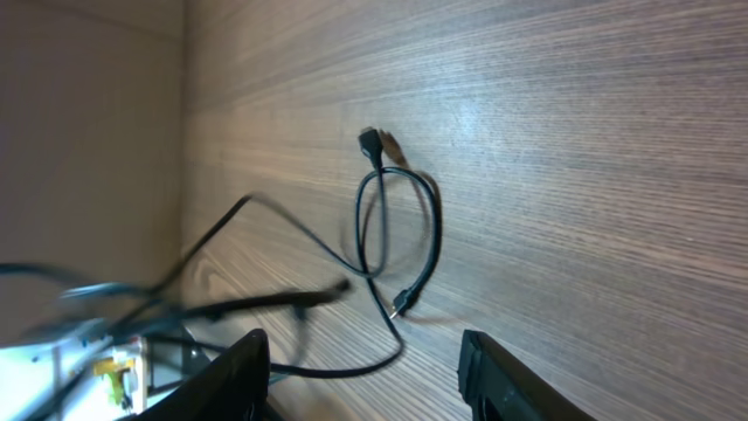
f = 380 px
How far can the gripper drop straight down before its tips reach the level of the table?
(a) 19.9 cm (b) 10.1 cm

a

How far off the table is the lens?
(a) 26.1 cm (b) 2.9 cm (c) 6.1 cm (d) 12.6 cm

a

